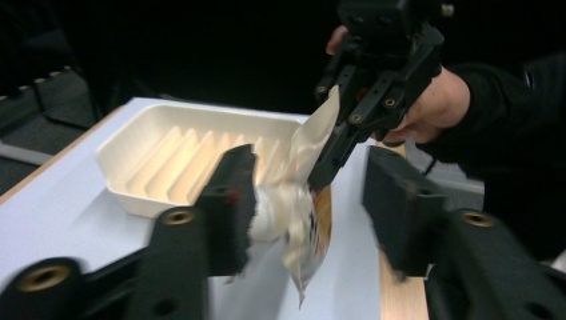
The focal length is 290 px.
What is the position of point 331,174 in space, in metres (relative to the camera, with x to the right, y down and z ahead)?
(0.031, 0.009, 0.184)

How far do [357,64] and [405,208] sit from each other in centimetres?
16.3

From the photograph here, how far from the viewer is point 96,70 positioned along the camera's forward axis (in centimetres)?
136.4

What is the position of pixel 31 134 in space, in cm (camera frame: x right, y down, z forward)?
(-144.6, -15.1, 165.0)

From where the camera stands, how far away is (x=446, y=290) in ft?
0.223

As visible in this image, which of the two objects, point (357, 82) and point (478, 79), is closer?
point (357, 82)

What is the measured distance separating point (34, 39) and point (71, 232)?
173.3 cm

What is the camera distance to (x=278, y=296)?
0.300 m

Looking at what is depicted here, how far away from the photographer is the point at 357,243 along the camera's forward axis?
0.351m

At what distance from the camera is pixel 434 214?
7.4 centimetres

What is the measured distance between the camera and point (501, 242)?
6.1 centimetres

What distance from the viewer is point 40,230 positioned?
36.2 centimetres

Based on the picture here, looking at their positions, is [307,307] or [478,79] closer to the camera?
[478,79]

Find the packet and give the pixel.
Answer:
[280, 206]

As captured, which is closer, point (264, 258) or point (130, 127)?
point (264, 258)

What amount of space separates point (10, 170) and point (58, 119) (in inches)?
16.69

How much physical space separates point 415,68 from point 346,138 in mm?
65

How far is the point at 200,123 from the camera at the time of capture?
1.372ft
